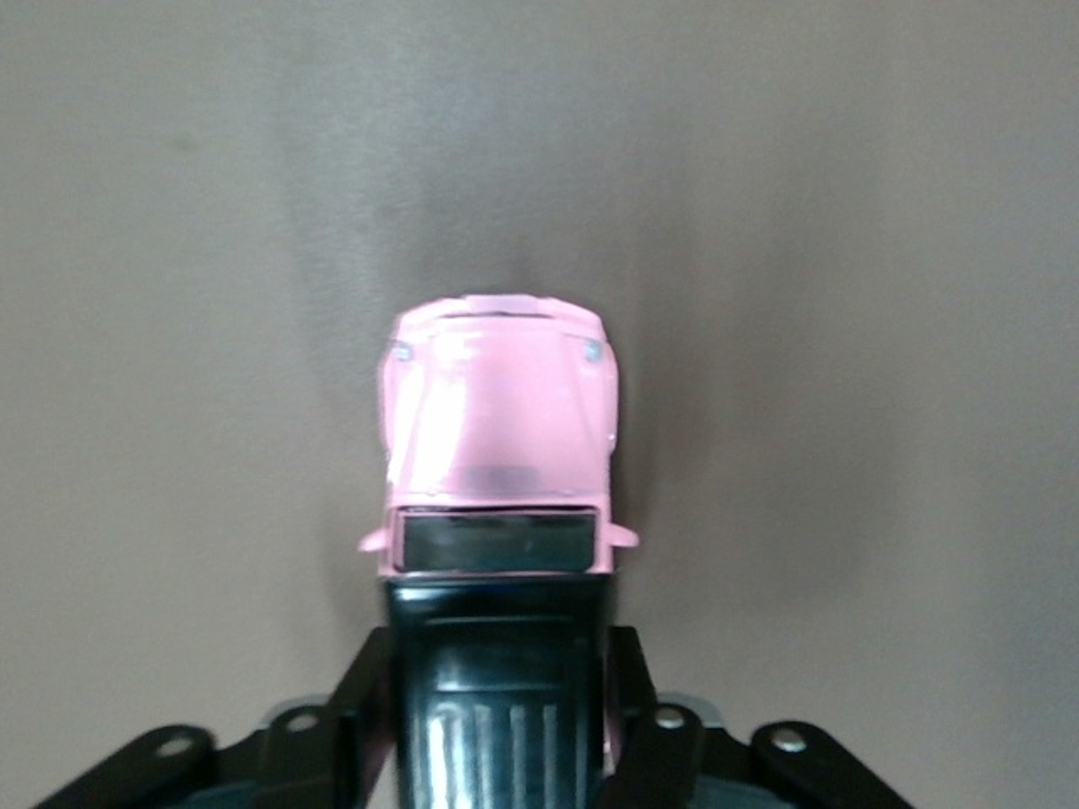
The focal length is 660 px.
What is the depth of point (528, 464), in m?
0.132
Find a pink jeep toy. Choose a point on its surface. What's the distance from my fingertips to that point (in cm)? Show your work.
Where the fingertips would meet: pixel (503, 658), depth ~ 16.4 cm
Pink jeep toy: pixel (499, 383), depth ~ 13.3 cm
Forward = object depth - fingertip depth = 13.3 - 16.4 = -3.1 cm
Right of the fingertips ~ 0.1 cm
Down from the fingertips ~ -6.8 cm
Distance = sqrt(forward**2 + right**2 + down**2) = sqrt((-3.1)**2 + 0.1**2 + (-6.8)**2) = 7.5 cm
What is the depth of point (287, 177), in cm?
15.3
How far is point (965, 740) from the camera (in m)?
0.182
